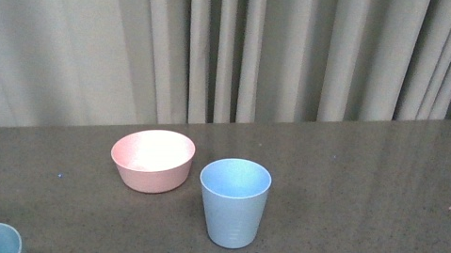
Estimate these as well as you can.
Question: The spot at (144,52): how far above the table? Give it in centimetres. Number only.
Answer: 13.7

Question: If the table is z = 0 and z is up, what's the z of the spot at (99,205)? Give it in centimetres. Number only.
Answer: 0.0

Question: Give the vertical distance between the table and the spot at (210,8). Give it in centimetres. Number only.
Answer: 20.6

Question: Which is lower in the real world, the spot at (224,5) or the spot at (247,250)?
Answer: spot at (247,250)

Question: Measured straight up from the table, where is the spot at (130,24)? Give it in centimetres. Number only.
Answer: 18.4

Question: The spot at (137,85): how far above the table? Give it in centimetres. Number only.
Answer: 7.9

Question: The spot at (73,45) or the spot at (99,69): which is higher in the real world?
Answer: spot at (73,45)

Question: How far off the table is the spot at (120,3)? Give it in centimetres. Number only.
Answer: 21.7

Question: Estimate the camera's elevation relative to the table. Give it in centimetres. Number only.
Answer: 30.1

